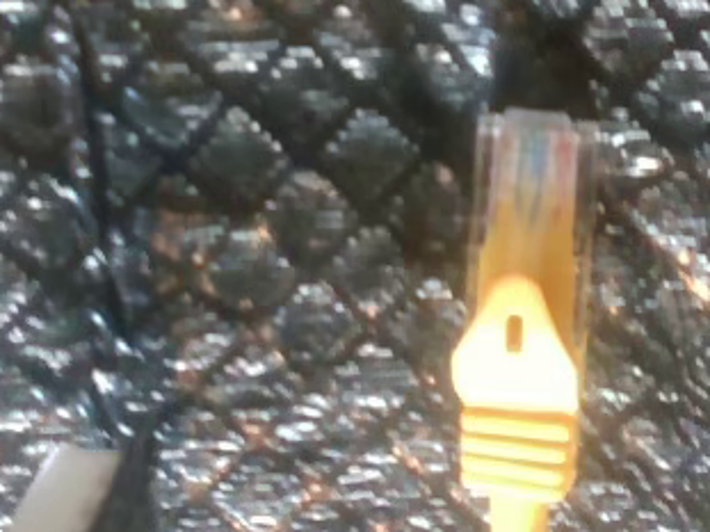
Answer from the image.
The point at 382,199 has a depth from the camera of fourteen centimetres.
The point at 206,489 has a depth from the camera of fifteen centimetres.
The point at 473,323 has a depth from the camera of thirteen centimetres.
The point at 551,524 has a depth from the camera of fifteen centimetres.
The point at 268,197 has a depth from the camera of fourteen centimetres.
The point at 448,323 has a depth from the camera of fourteen centimetres.
